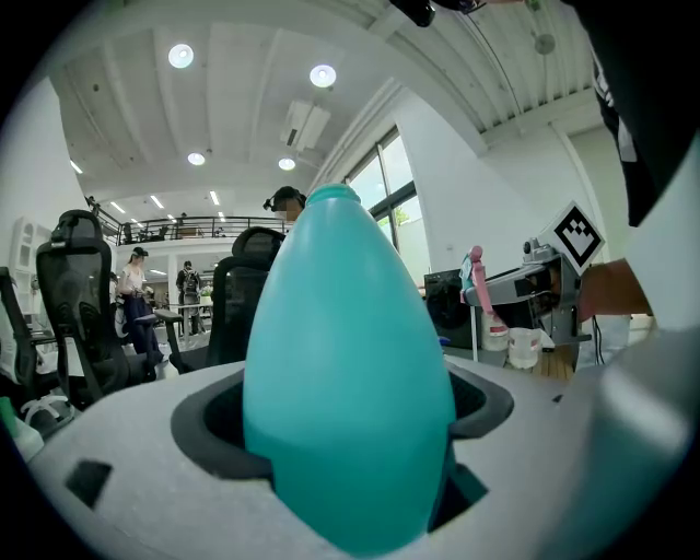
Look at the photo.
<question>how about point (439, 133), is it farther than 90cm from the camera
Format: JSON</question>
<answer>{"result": true}</answer>
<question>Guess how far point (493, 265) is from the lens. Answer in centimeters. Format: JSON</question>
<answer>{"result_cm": 183.8}</answer>
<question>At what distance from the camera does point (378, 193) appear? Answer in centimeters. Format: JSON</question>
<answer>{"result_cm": 413.6}</answer>
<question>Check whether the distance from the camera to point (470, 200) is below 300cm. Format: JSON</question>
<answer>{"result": true}</answer>
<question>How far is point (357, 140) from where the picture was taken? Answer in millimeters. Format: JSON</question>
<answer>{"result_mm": 3865}</answer>
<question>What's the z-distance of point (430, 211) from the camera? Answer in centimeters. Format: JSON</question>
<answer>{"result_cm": 257.5}</answer>
